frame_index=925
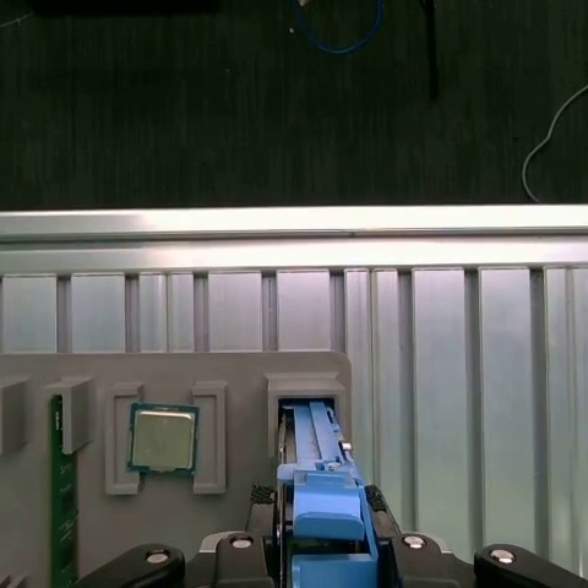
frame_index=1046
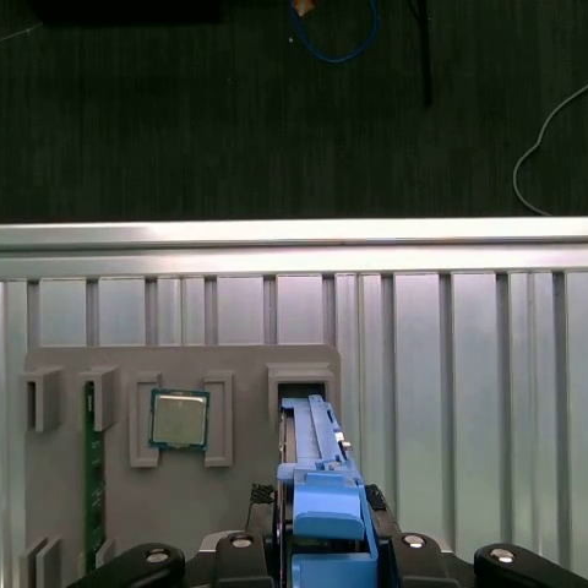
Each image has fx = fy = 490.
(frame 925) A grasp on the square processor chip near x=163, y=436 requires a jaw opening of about 3 centimetres.
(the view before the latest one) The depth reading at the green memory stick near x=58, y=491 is 25 centimetres.
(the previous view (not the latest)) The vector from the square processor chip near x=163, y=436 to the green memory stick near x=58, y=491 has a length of 6 centimetres.
